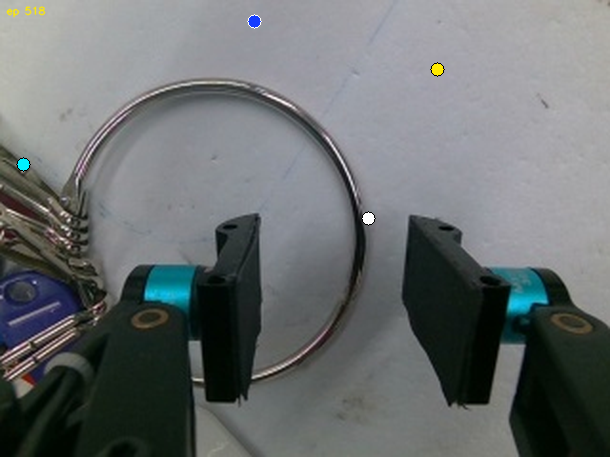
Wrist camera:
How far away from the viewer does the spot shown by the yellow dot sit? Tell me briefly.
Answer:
Depth: 10.3 cm.
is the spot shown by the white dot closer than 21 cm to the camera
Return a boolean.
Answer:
True
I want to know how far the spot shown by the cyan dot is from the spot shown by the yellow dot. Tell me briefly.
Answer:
11.5 cm or so.
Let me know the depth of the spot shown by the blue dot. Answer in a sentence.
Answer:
That's 10.4 cm.
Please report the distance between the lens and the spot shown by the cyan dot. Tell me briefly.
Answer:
About 11.5 cm from the camera.
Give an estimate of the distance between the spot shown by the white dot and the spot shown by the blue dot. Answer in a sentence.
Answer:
That's roughly 5.8 cm.
